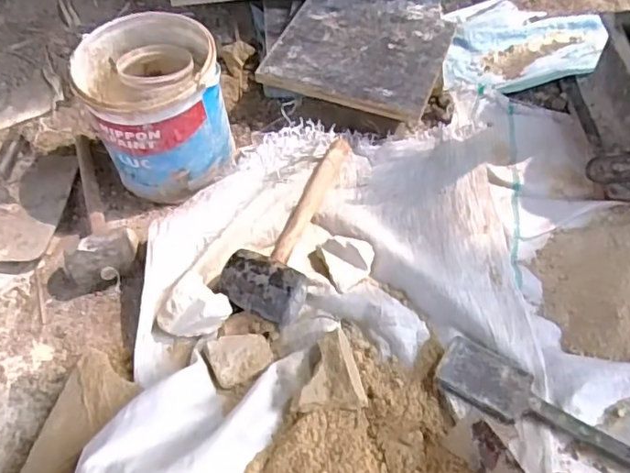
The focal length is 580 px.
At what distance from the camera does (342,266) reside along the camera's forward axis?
0.72m

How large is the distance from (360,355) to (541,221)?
1.008ft

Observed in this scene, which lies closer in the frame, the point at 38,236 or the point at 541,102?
the point at 38,236

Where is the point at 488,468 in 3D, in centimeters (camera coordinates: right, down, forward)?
(17.1, 22.9, 57.5)

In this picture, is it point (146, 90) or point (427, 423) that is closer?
point (427, 423)

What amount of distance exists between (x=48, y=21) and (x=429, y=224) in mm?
847

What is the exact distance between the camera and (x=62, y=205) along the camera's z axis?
81.8 cm

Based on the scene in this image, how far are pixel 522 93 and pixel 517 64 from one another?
0.08 m

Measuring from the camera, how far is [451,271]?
71.4cm

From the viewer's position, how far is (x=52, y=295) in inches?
28.98

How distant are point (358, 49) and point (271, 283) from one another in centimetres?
42.2

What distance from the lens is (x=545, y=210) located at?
2.581 ft

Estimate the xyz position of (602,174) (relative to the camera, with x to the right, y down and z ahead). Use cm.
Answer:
(38.9, -8.4, 79.5)

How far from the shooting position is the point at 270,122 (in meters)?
0.90

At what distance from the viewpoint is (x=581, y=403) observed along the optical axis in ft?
2.07

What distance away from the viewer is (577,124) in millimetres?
866

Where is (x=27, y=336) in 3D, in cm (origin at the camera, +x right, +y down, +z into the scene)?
(-36.0, 12.5, 70.5)

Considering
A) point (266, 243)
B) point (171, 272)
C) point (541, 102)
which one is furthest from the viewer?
point (541, 102)

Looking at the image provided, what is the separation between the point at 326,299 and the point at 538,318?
25.4 cm

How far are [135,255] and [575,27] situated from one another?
80.5 cm

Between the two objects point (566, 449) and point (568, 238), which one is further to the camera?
point (568, 238)

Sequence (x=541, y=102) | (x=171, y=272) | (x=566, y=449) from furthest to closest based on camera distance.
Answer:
(x=541, y=102) > (x=171, y=272) > (x=566, y=449)

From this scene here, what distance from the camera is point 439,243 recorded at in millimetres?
745
